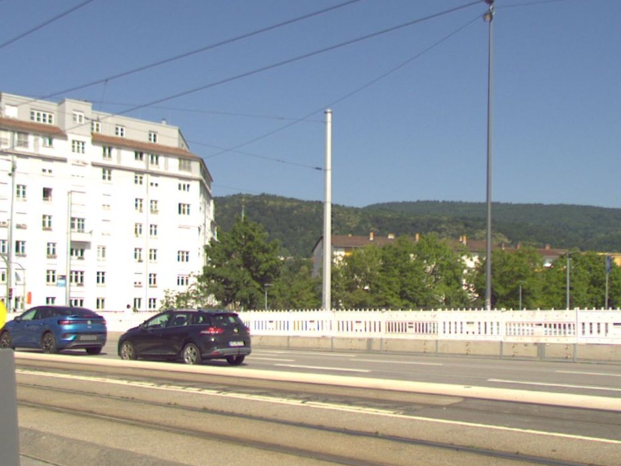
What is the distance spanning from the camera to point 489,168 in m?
23.7

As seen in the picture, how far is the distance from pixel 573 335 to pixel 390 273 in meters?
51.6

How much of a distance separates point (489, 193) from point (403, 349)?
642cm

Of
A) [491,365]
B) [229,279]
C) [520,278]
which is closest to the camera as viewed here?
[491,365]

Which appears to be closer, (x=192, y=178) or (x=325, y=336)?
(x=325, y=336)

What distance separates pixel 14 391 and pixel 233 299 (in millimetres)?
49688

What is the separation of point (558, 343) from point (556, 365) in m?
0.92

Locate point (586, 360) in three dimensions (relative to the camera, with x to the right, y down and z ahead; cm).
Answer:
(757, 342, 1796)

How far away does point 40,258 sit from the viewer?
66.9 meters

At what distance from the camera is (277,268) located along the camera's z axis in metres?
61.8

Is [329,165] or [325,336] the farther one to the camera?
[329,165]

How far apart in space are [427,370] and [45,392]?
374 inches

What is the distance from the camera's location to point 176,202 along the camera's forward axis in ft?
256

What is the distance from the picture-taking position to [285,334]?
83.0ft

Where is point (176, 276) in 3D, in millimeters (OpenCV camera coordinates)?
(-16090, 5017, 77204)

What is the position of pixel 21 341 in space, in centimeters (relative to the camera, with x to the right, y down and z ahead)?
(-958, 351, 2102)

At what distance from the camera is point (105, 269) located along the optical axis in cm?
7151

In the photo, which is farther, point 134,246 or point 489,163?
point 134,246

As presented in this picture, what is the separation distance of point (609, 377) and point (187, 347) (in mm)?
9736

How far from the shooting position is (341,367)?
56.4ft

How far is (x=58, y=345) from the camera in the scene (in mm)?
19713

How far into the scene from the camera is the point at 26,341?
20821 millimetres

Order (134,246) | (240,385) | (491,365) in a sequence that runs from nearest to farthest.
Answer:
1. (240,385)
2. (491,365)
3. (134,246)
